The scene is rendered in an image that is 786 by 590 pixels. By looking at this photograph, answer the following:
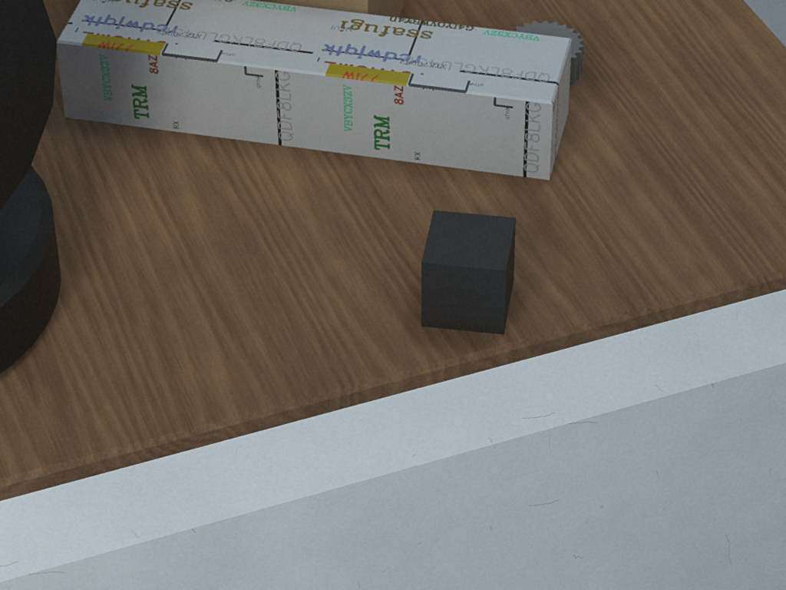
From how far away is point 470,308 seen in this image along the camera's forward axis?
32.08 inches

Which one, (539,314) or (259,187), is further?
(259,187)

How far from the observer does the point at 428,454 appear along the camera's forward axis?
0.448 meters

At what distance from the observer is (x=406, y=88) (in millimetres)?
873

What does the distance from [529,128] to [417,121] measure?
0.141ft

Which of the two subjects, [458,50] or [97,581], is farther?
[458,50]

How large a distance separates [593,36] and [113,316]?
251 millimetres

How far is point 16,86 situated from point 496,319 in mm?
183

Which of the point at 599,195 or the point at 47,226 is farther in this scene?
the point at 599,195

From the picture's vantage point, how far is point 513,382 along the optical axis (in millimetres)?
464

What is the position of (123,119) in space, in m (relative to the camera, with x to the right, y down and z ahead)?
(-0.105, -0.068, 0.913)

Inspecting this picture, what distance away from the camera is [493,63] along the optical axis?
2.893 feet

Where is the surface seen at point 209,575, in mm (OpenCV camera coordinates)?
(-35, 53, 444)

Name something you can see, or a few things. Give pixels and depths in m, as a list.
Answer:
- box [321,81]: 0.880 m

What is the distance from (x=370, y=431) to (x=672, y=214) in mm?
435

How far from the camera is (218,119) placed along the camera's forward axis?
902mm

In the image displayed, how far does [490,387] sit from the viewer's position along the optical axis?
0.463 m

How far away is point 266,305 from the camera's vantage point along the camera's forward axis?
833mm
